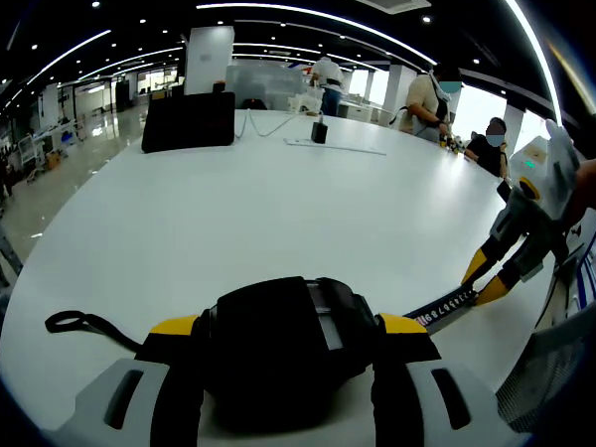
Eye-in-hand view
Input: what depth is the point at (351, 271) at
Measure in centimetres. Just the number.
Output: 20.5
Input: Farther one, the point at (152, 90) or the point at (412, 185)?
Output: point at (152, 90)
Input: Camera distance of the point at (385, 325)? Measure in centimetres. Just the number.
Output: 8.3
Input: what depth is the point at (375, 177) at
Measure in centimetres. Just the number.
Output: 41.7
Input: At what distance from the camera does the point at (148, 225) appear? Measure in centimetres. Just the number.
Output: 21.1
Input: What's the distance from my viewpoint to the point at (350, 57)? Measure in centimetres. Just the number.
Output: 471.8
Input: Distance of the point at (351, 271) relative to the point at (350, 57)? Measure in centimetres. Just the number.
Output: 692.5
